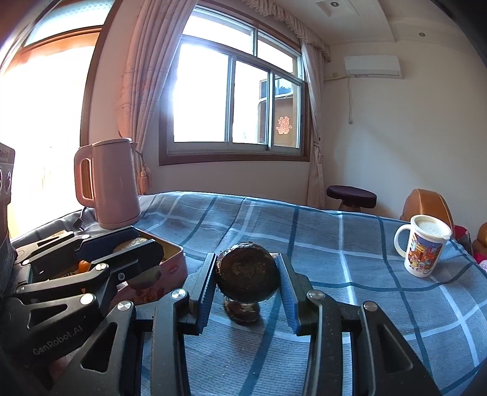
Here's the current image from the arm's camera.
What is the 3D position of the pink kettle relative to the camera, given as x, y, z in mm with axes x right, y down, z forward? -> (-339, -22, 396)
